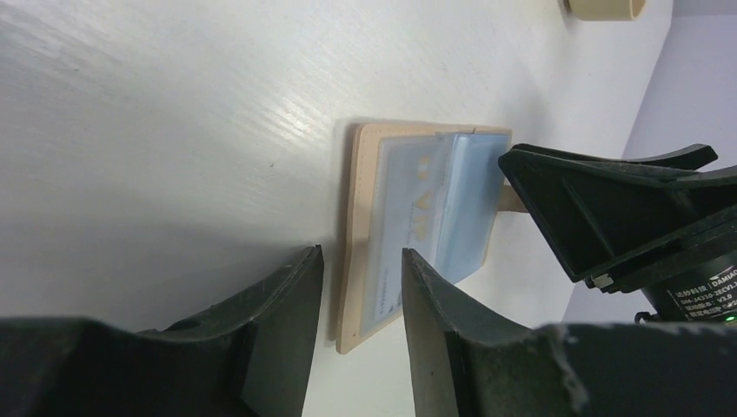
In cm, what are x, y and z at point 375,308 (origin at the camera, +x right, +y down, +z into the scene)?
(0.1, 4.8, 19.0)

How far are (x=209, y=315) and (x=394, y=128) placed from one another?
11.2 cm

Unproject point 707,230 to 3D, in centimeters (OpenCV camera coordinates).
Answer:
(15.5, 0.8, 17.4)

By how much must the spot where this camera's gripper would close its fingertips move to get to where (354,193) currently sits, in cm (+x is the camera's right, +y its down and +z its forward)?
(-0.3, -2.5, 0.6)

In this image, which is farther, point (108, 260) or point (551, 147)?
point (551, 147)

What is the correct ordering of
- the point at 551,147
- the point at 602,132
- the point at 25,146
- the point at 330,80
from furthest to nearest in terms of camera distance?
1. the point at 602,132
2. the point at 551,147
3. the point at 330,80
4. the point at 25,146

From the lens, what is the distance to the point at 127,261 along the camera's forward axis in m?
0.100

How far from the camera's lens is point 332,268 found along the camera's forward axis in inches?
6.44

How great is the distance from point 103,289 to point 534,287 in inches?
17.81

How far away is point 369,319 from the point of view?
19.0 centimetres

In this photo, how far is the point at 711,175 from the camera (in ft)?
0.581

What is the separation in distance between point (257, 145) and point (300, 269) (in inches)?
1.64

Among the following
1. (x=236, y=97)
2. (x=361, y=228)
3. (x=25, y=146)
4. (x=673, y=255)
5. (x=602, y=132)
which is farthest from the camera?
(x=602, y=132)

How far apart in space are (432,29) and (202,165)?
4.72 inches

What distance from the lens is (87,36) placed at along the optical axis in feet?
0.265

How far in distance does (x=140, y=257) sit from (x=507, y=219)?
0.905ft

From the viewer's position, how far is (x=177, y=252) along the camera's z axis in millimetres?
109

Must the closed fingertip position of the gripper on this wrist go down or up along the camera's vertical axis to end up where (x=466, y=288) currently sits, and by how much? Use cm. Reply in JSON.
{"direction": "down", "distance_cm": 4.1}

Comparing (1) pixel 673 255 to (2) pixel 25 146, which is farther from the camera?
(1) pixel 673 255

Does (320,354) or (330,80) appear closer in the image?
(330,80)

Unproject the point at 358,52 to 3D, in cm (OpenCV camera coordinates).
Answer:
(-0.6, -6.0, 14.0)

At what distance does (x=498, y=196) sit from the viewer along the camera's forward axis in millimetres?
275

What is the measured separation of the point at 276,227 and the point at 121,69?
6.6 cm

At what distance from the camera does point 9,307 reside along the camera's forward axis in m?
0.084

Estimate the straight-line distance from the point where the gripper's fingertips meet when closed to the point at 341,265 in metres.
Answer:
0.021

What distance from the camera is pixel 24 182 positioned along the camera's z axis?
0.261 feet

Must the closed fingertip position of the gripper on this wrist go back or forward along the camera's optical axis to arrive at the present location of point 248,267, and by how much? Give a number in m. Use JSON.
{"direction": "back", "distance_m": 0.020}
